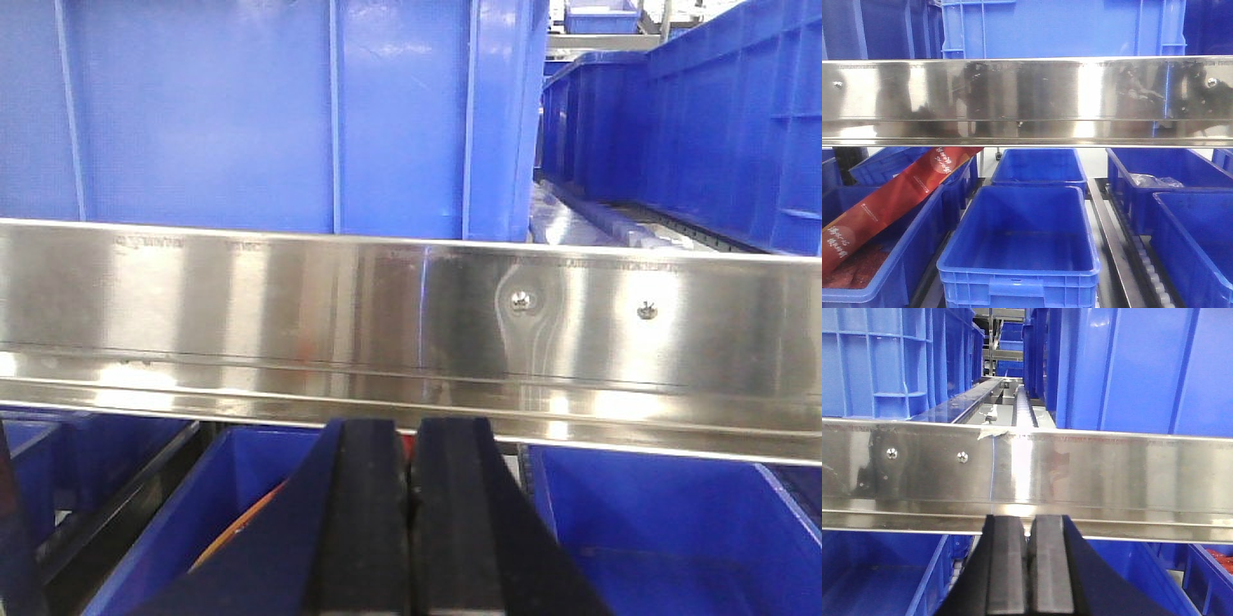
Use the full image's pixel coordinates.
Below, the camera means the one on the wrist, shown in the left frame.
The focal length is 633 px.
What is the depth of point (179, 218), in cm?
32.6
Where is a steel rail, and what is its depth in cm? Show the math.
Position in the image: (412, 333)
Endpoints: (407, 424), (416, 240)
Size in pixels = √((416 − 407)² + (424 − 240)²) = 184 px
Actual size ≈ 9.1 cm
Distance = focal length × actual size / size in pixels = 633 × 9.1 / 184 = 31.3 cm
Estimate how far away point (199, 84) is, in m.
0.312
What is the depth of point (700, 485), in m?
0.856
